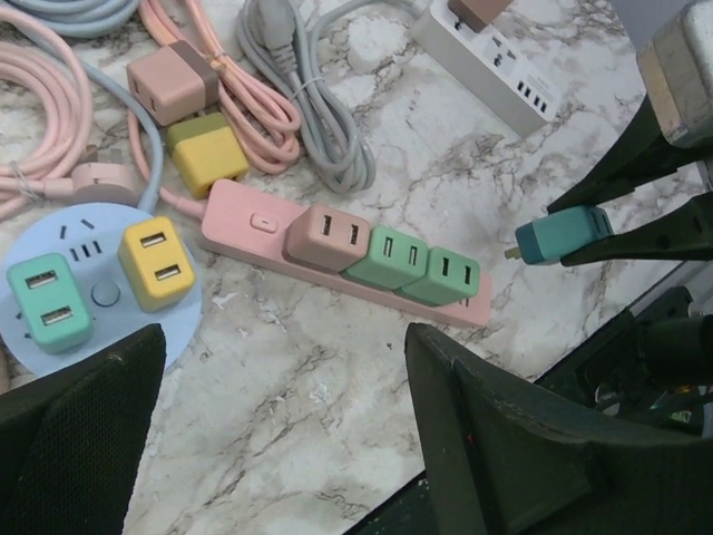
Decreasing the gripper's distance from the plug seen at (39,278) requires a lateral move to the left.
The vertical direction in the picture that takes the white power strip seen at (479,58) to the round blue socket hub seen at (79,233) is down.
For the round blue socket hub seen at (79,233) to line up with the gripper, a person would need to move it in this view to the right.
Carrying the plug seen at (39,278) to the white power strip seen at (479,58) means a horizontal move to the right in the frame.
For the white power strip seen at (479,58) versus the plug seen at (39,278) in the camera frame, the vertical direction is up.
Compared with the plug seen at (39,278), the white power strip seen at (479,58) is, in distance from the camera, farther.
